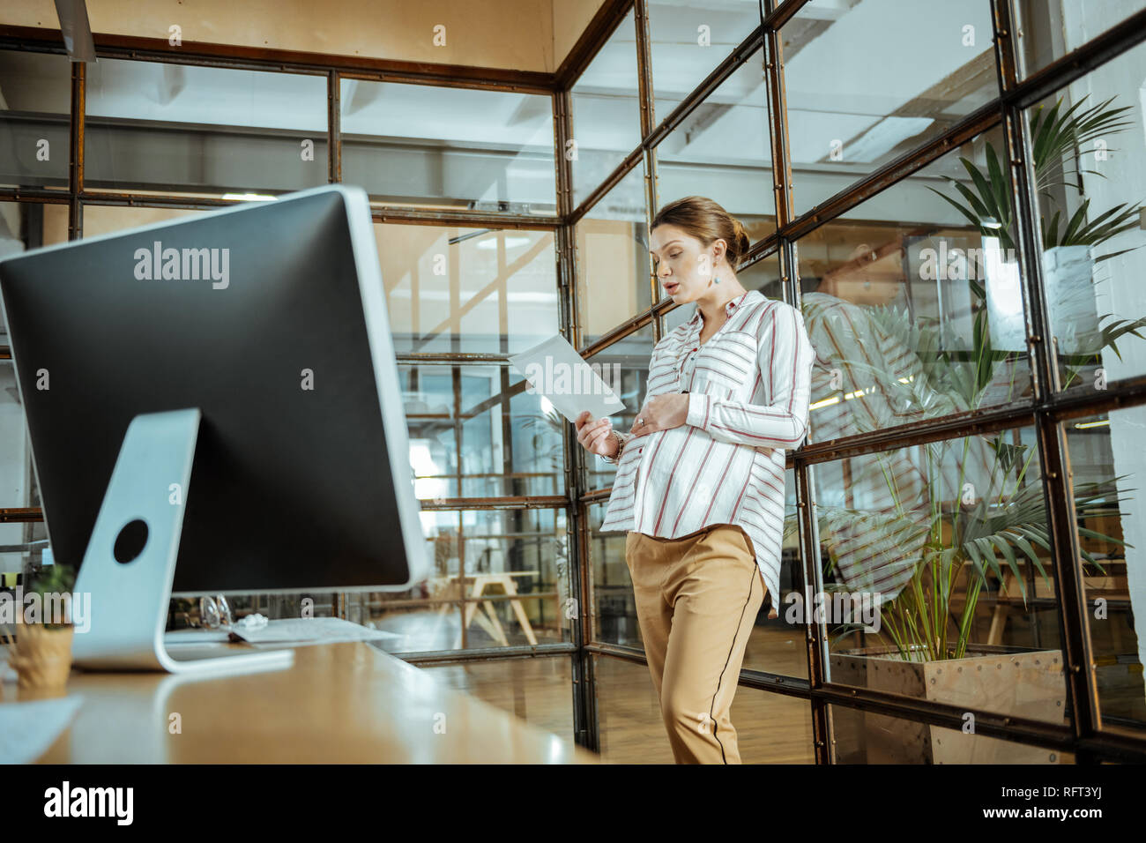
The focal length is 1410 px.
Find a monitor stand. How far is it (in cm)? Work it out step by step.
Location: (145, 557)
Endpoints: (145, 413), (145, 667)
Size in the image = 667 - 413 = 254 px
True size ≈ 33.2 cm
Depth = focal length × true size / size in the image = 1410 × 33.2 / 254 = 184.3 cm
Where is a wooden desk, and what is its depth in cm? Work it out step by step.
Location: (296, 714)
Endpoints: (7, 701), (594, 756)
Size in the image = √((594 - 7)² + (756 - 701)²) = 590 px
True size ≈ 66.2 cm
Depth = focal length × true size / size in the image = 1410 × 66.2 / 590 = 158.2 cm
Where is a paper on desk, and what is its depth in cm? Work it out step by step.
Location: (310, 631)
Endpoints: (233, 633), (400, 636)
Size in the image = √((400 - 233)² + (636 - 633)²) = 167 px
True size ≈ 26.3 cm
Depth = focal length × true size / size in the image = 1410 × 26.3 / 167 = 222.1 cm
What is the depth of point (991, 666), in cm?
253.3
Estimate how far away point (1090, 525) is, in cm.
235.0
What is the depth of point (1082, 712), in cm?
232.3
